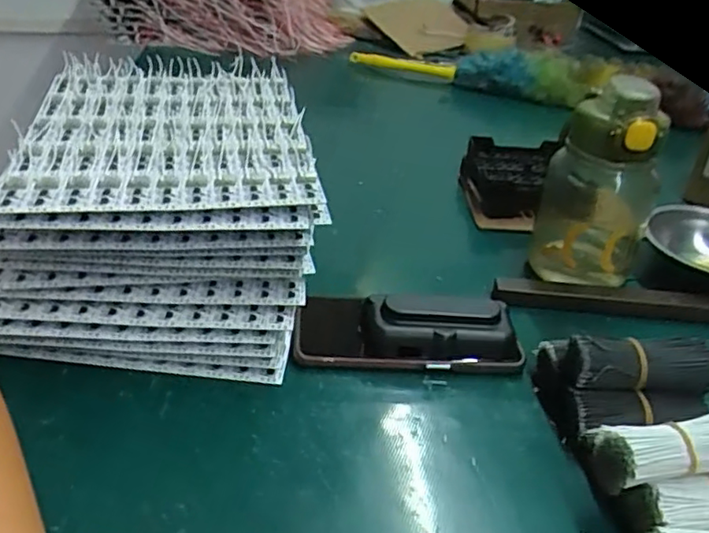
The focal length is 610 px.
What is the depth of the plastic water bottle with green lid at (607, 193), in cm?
51.6
